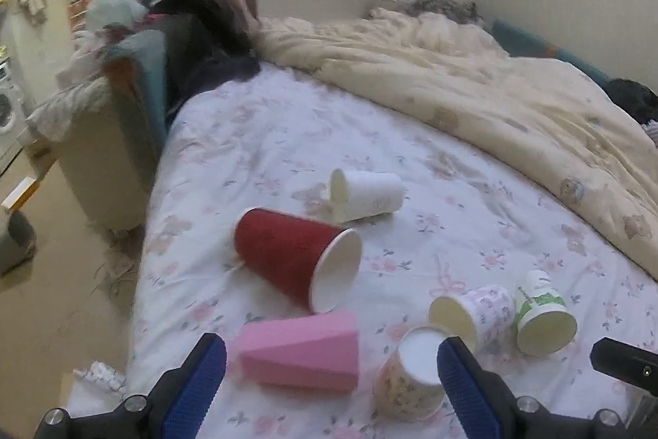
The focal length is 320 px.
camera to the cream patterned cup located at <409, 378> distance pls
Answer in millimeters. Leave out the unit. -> 215
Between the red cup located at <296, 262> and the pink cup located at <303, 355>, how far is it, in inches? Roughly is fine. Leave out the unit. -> 3
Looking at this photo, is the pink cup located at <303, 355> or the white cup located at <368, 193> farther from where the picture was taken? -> white cup
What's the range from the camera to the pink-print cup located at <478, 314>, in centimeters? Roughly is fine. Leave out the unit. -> 26
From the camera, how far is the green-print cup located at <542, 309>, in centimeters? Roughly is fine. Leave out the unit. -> 26
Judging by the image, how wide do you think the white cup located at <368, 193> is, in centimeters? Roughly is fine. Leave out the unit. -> 6
